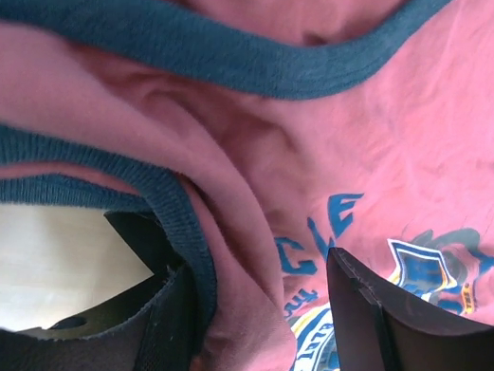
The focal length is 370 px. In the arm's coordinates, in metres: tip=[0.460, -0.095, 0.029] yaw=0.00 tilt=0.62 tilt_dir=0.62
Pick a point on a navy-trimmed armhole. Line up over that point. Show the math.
Navy-trimmed armhole: pixel (138, 27)
Spot straight below the gripper: (267, 249)
Gap right in the image ≈ -0.036 m
Gap up in the image ≈ 0.083 m
Image right, in the arm's axes = (cos(yaw), sin(yaw)) = (cos(0.00), sin(0.00)) = (1.000, 0.000)
Image up, in the arm's axes = (-sin(yaw), cos(yaw)) = (0.000, 1.000)
Move = gap right × image right + gap up × image up = -0.036 × (1.000, 0.000) + 0.083 × (0.000, 1.000) = (-0.036, 0.083) m
Target = tip + move = (0.460, -0.095) + (-0.036, 0.083) = (0.424, -0.012) m
Length of the move = √((-0.036)² + 0.083²) = 0.090 m
Lined up to begin with (within 0.02 m)? 0.090 ≥ 0.02, so no
